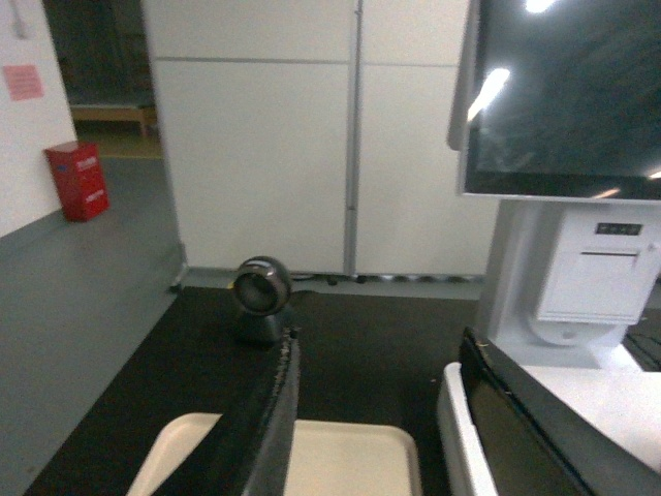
<question>Checking: how far is the spot at pixel (467, 44) from my camera right now in cm?</question>
<answer>41.6</answer>
<question>How far back from the lens is the beige tray @ (341, 461) in cm?</question>
<answer>45.8</answer>
<question>Checking: how far is the spot at pixel (544, 99) from my camera right now in cm?</question>
<answer>40.0</answer>
<question>If you measured from the camera, how much farther would the spot at pixel (203, 373) be than the spot at pixel (538, 151) in cm?</question>
<answer>17.7</answer>
<question>is the spot at pixel (619, 213) further away than 100 centimetres from cam</question>
<answer>no</answer>
<question>Now find how far the beige tray @ (341, 461) is from the spot at pixel (203, 373). Report lengths in cm.</question>
<answer>23.9</answer>
